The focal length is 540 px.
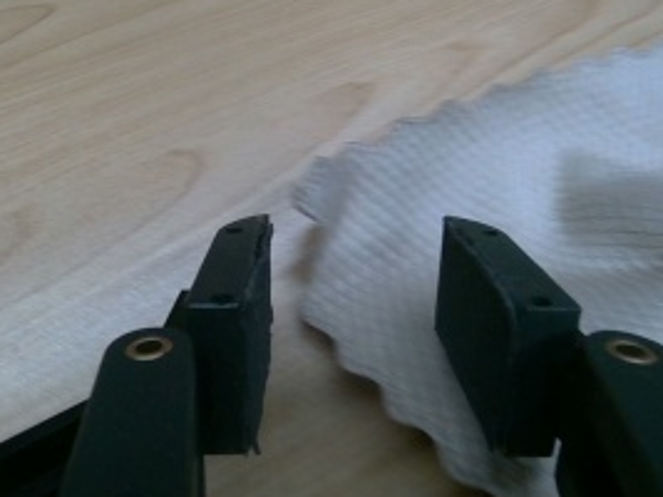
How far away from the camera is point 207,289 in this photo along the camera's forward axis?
76 mm

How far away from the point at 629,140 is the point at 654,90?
2.1 cm

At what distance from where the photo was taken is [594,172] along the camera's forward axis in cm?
12.8

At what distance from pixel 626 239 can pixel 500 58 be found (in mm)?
69

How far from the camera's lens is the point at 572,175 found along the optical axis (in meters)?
0.128

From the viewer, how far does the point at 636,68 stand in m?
0.150

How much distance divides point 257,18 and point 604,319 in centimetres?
11.8

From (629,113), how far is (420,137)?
0.196ft

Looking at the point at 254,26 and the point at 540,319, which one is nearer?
the point at 540,319

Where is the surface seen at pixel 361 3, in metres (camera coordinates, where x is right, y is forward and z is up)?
(0.009, 0.160, 0.073)

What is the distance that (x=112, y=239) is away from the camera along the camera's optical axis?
12.2 cm

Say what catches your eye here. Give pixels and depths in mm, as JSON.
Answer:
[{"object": "cloth", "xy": [584, 195], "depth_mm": 124}]

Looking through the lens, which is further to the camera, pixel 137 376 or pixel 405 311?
pixel 405 311

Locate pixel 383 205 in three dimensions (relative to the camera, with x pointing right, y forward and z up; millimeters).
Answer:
(11, 113, 9)

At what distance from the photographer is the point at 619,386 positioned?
0.211 feet

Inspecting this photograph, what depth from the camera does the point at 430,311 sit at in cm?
10.1

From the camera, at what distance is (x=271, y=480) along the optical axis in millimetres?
107

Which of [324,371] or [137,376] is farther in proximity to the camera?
[324,371]
